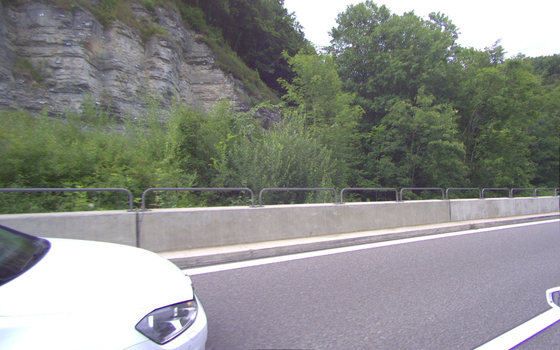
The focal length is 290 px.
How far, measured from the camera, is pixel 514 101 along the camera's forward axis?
23.0m

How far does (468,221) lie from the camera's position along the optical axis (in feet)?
30.3

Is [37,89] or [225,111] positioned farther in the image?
[37,89]

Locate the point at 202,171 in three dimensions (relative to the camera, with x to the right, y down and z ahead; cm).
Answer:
(-413, -29, 1486)

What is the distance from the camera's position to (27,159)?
739cm

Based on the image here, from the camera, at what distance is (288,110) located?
10.5 m

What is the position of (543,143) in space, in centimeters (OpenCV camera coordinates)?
(3073, -375, 3378)

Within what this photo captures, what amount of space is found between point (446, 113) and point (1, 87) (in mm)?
32546

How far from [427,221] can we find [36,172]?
1110 cm

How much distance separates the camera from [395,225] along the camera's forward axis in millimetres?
8171

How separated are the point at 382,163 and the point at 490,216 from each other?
39.3 feet

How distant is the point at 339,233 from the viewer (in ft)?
23.1

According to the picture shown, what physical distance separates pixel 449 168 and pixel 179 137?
18401 millimetres

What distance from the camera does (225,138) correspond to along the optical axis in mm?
13577

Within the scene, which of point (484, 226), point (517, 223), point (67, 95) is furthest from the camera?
point (67, 95)

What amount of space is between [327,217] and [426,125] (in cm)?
1769

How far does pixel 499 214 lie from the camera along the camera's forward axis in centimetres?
1147

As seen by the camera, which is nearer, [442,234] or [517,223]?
[442,234]

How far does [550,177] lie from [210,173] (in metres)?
40.6

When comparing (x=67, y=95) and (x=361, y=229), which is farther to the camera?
(x=67, y=95)

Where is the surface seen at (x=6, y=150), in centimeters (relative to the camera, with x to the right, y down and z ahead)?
(-831, -77, 866)

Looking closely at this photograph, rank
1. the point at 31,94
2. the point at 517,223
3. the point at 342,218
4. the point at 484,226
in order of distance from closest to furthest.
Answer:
1. the point at 342,218
2. the point at 484,226
3. the point at 517,223
4. the point at 31,94

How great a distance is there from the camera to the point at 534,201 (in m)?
13.3
